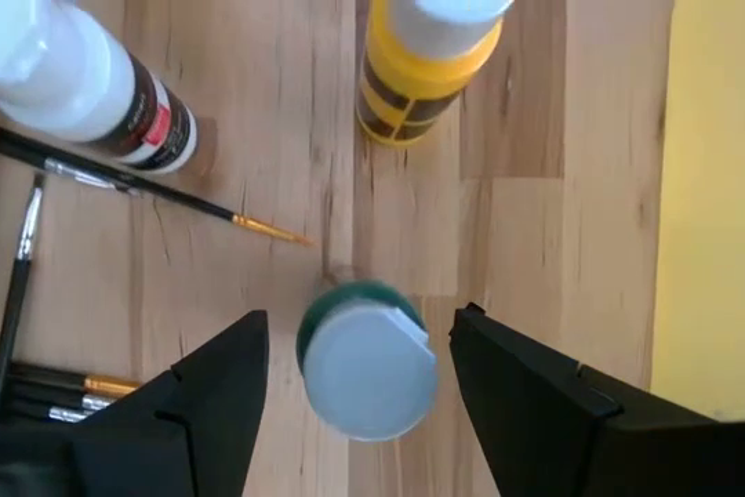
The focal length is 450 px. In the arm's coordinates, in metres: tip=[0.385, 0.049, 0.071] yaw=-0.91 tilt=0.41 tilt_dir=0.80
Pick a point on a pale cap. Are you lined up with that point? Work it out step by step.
Pale cap: pixel (367, 372)
Going straight down, the gripper lands at: (368, 325)
Gap right in the picture ~ 0.000 m
Gap up in the picture ~ -0.009 m
Picture right, in the arm's axes = (cos(yaw), sin(yaw)) = (cos(-0.91), sin(-0.91)) = (0.614, -0.790)
Picture up, in the arm's axes = (-sin(yaw), cos(yaw)) = (0.790, 0.614)
Move = gap right * picture right + gap up * picture up = 0.000 * (0.614, -0.790) + (-0.009) * (0.790, 0.614) = (-0.007, -0.006) m
Goal = tip + move = (0.385, 0.049) + (-0.007, -0.006) = (0.378, 0.043) m
Distance to move = sqrt((-0.007)**2 + (-0.006)**2) = 0.009 m
Lined up (within 0.02 m)? 0.009 < 0.02, so yes
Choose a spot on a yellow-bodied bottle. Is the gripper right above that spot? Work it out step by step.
Yellow-bodied bottle: pixel (420, 75)
Going straight down, the gripper lands at: (368, 325)
Gap right in the picture ~ 0.013 m
Gap up in the picture ~ 0.064 m
Picture right, in the arm's axes = (cos(yaw), sin(yaw)) = (cos(-0.91), sin(-0.91)) = (0.614, -0.790)
Picture up, in the arm's axes = (-sin(yaw), cos(yaw)) = (0.790, 0.614)
Move = gap right * picture right + gap up * picture up = 0.013 * (0.614, -0.790) + 0.064 * (0.790, 0.614) = (0.059, 0.029) m
Goal = tip + move = (0.385, 0.049) + (0.059, 0.029) = (0.444, 0.078) m
Distance to move = sqrt(0.059**2 + 0.029**2) = 0.066 m
Lined up (within 0.02 m)? 0.066 >= 0.02, so no
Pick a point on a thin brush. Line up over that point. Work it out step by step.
Thin brush: pixel (152, 195)
Going straight down, the gripper lands at: (368, 325)
Gap right in the picture ~ -0.088 m
Gap up in the picture ~ 0.045 m
Picture right, in the arm's axes = (cos(yaw), sin(yaw)) = (cos(-0.91), sin(-0.91)) = (0.614, -0.790)
Picture up, in the arm's axes = (-sin(yaw), cos(yaw)) = (0.790, 0.614)
Move = gap right * picture right + gap up * picture up = -0.088 * (0.614, -0.790) + 0.045 * (0.790, 0.614) = (-0.018, 0.097) m
Goal = tip + move = (0.385, 0.049) + (-0.018, 0.097) = (0.367, 0.146) m
Distance to move = sqrt((-0.018)**2 + 0.097**2) = 0.099 m
Lined up before moving (within 0.02 m)? 0.099 >= 0.02, so no
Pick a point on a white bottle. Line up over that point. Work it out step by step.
White bottle: pixel (69, 83)
Going straight down, the gripper lands at: (368, 325)
Gap right in the picture ~ -0.071 m
Gap up in the picture ~ 0.058 m
Picture right, in the arm's axes = (cos(yaw), sin(yaw)) = (cos(-0.91), sin(-0.91)) = (0.614, -0.790)
Picture up, in the arm's axes = (-sin(yaw), cos(yaw)) = (0.790, 0.614)
Move = gap right * picture right + gap up * picture up = -0.071 * (0.614, -0.790) + 0.058 * (0.790, 0.614) = (0.002, 0.092) m
Goal = tip + move = (0.385, 0.049) + (0.002, 0.092) = (0.387, 0.141) m
Distance to move = sqrt(0.002**2 + 0.092**2) = 0.092 m
Lined up before moving (within 0.02 m)? 0.092 >= 0.02, so no
